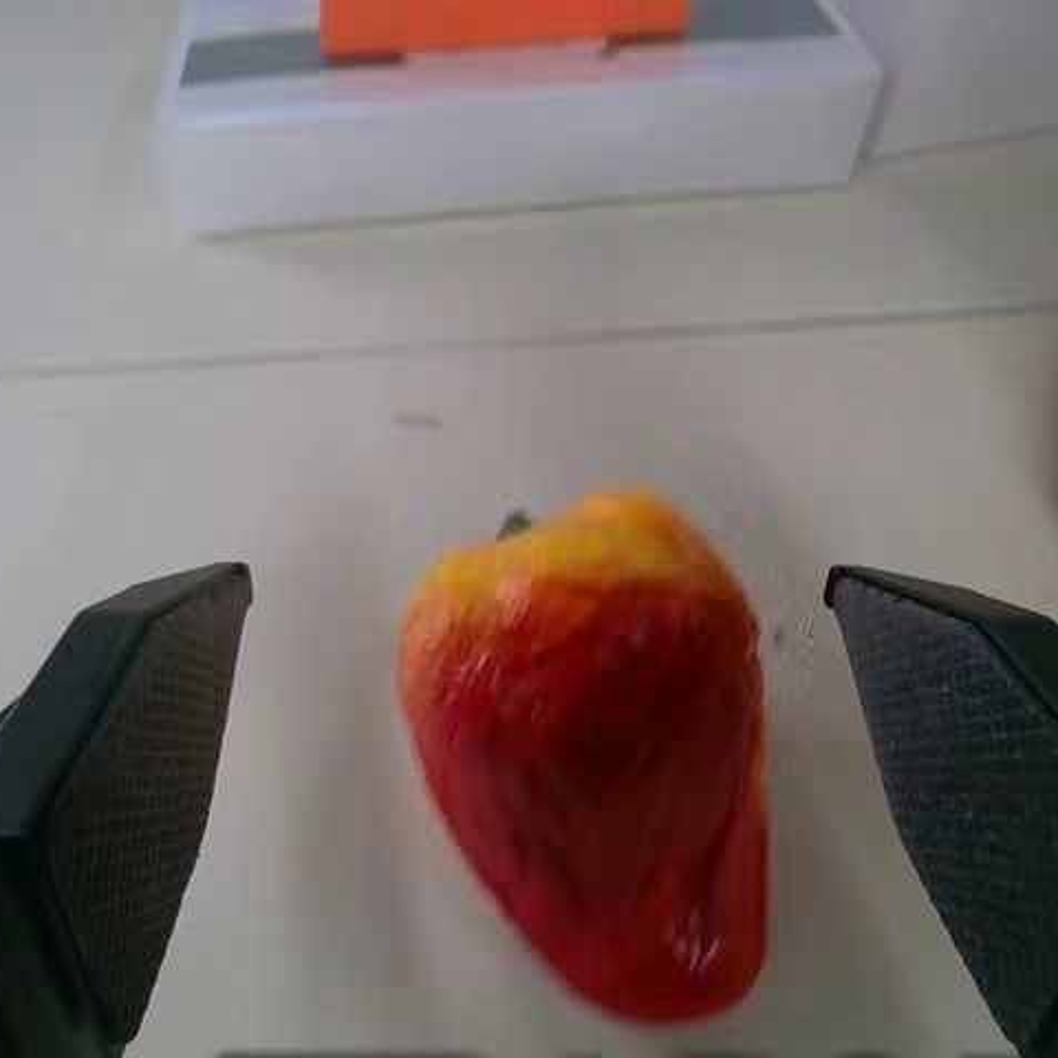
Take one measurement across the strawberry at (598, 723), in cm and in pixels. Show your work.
True span ≈ 6.4 cm
Edge pixels: (527, 529), (706, 1015)
Apparent span = √((706 - 527)² + (1015 - 529)²) = 518 px
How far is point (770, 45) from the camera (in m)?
0.222
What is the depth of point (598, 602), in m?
0.100
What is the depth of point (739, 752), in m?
0.103
